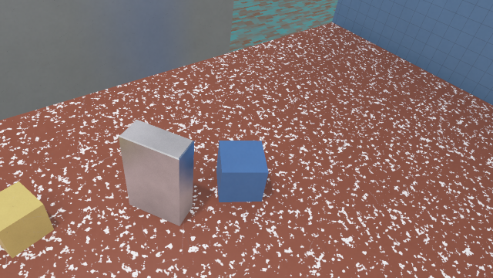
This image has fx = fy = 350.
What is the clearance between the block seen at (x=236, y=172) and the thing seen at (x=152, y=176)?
25 millimetres
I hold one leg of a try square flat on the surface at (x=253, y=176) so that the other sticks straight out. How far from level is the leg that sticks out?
1 degree
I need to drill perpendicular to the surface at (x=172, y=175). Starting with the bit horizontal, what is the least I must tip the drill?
0 degrees
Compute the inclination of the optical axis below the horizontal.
41 degrees
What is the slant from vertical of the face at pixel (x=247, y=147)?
90 degrees
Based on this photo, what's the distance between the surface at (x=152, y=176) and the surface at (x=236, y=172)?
72 millimetres
